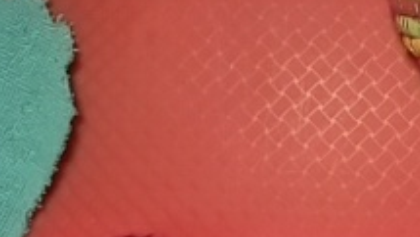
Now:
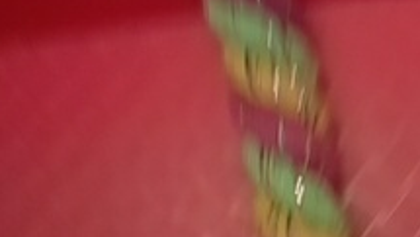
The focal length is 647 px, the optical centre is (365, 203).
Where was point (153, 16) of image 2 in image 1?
out of view
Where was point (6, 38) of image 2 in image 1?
out of view
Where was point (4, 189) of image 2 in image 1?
out of view
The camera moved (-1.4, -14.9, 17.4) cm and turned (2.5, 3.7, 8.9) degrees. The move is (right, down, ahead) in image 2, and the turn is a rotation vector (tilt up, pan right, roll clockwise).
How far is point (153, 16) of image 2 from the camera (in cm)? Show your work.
In image 1: out of view, so can't triangulate
Depth ≈ 13.0 cm
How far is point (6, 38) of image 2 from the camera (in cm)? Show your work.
In image 1: out of view, so can't triangulate
Depth ≈ 12.9 cm
